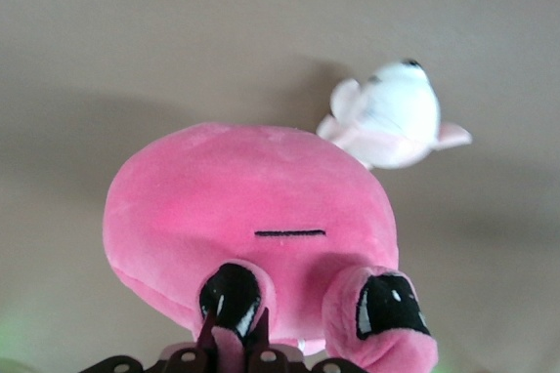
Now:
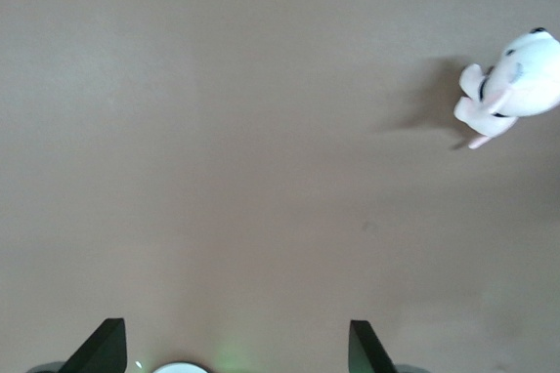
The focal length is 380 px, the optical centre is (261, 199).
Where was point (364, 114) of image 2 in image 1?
[207, 102]
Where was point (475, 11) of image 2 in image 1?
[372, 14]
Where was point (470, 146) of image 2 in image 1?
hidden
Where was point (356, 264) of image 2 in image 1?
hidden
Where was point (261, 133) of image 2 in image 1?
[65, 88]
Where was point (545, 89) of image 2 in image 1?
[394, 142]
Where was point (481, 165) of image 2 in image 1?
hidden
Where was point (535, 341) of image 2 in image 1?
out of view
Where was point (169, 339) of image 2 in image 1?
out of view
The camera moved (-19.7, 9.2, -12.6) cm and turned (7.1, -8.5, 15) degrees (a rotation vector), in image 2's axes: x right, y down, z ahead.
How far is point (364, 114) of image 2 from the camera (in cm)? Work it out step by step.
Match in image 1: (207, 102)
Lens distortion: small
Corrected for the turn = (207, 102) rotated by (-7.1, 8.5, -15) degrees = (247, 161)
Parallax in x = 247 - 364 = -117 px
Pixels from centre = 247 - 261 = -14 px
Depth = (focal length * move right - pixels from centre * move ahead) / parallax = (380 * (-19.7) - (-14) * (-12.6)) / (-117) = (-7486 - 176.4) / (-117) = -7662.4 / (-117) = 65.5 cm
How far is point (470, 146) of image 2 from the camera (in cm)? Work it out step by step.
Match in image 1: hidden, so can't triangulate
Depth ~ 65.5 cm
